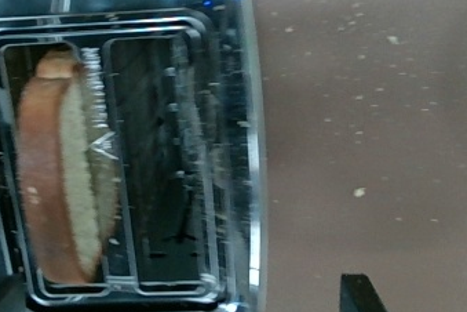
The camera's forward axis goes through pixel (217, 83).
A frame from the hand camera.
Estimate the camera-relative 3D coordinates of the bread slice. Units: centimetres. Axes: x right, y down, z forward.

(-6.7, 4.9, 23.7)

